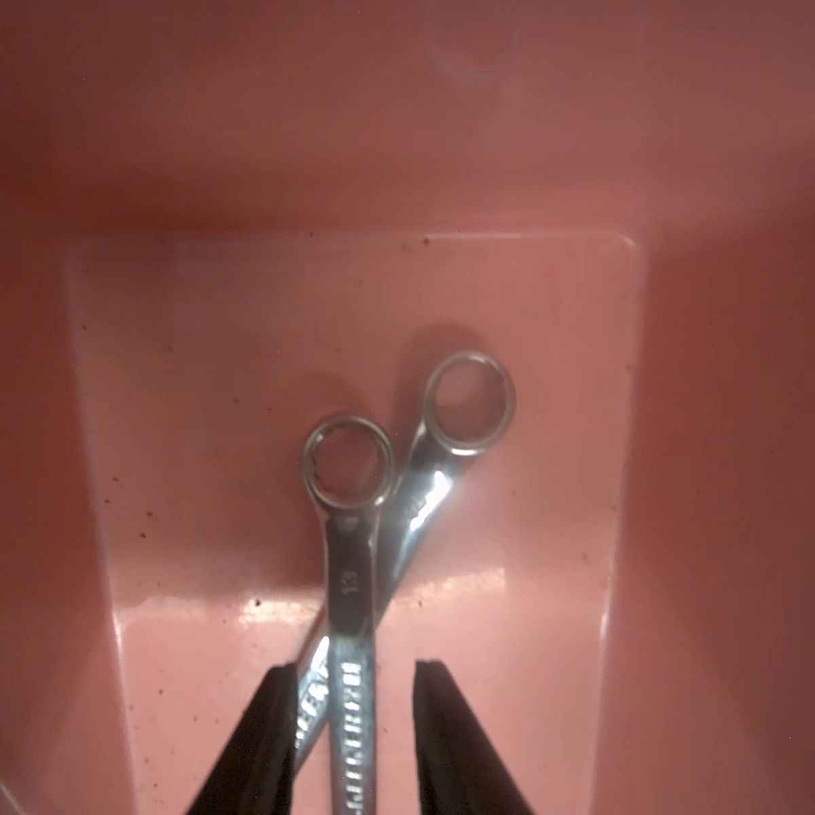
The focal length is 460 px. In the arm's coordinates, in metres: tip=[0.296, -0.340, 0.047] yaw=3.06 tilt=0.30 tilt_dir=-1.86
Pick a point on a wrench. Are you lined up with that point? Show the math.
Wrench: at (348, 564)
Going straight down, the gripper lands at: (357, 612)
Offset right in the picture ~ -0.002 m
Offset up in the picture ~ 0.012 m
Picture right, in the arm's axes = (cos(yaw), sin(yaw)) = (cos(3.06), sin(3.06)) = (-0.997, 0.082)
Picture up, in the arm's axes = (-sin(yaw), cos(yaw)) = (-0.082, -0.997)
Move = offset right * picture right + offset up * picture up = -0.002 * (-0.997, 0.082) + 0.012 * (-0.082, -0.997) = (0.001, -0.012) m
Goal = tip + move = (0.296, -0.340) + (0.001, -0.012) = (0.297, -0.352) m
Distance to move = sqrt(0.001**2 + (-0.012)**2) = 0.012 m
Lined up (within 0.02 m)? 0.012 < 0.02, so yes
